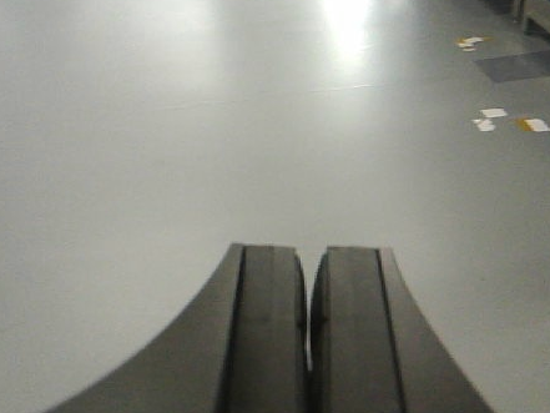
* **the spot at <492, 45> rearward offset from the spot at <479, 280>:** 0.9 metres
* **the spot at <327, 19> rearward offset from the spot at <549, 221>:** 1.1 metres
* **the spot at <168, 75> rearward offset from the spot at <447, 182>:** 0.6 metres
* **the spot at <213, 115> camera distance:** 2.0 metres
